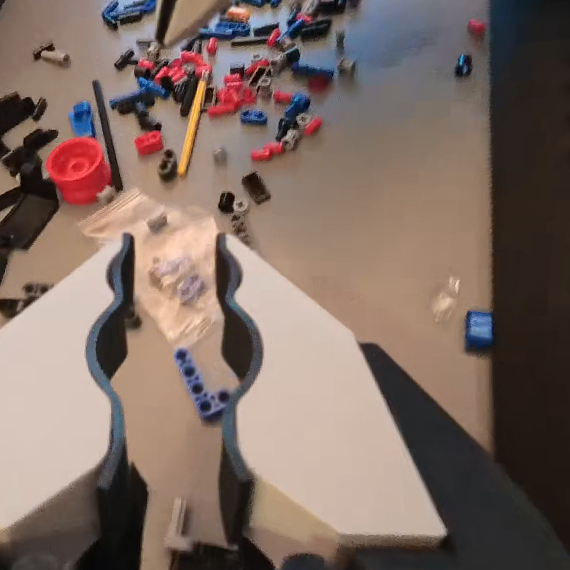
Question: Determine whether the table at (x=389, y=214) is located at a distance greater than 120 mm from the camera.
Answer: Yes.

Question: Quick check: how far is the blue L-shaped beam at (x=198, y=383) from the table at (x=389, y=214)? Roughly is fine.
Answer: Approximately 120 mm.

Question: what depth is point (x=179, y=69) at
Roughly is fine.
Answer: Approximately 305 mm.

Question: I want to know how far the blue L-shaped beam at (x=198, y=383) is from the camera. Roughly is fine.
Answer: Approximately 201 mm.

Question: How far off is point (x=232, y=63) from whoever took this picture? Roughly is fine.
Answer: Approximately 313 mm.

